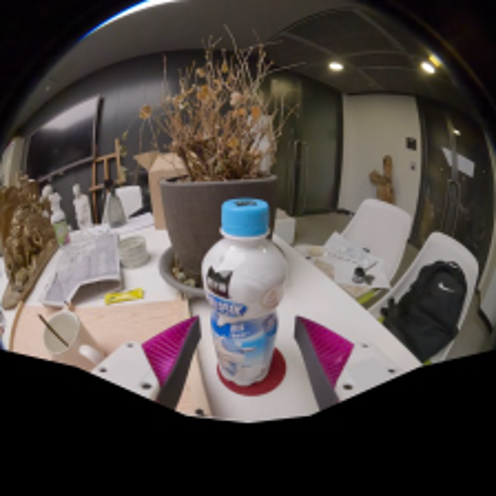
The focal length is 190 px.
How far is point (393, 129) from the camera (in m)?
2.072
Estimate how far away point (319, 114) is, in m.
2.702
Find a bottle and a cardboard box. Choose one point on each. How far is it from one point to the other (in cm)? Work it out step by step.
Bottle: at (244, 275), depth: about 11.6 cm
Cardboard box: at (167, 167), depth: about 56.5 cm
Difference in the image plane: about 39.2 cm
Depth difference = 56.5 - 11.6 = 44.9 cm
Straight-line distance = sqrt(difference in the image plane^2 + depth difference^2) = sqrt(39.2^2 + 44.9^2) = 59.6 cm
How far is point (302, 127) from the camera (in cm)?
270.2
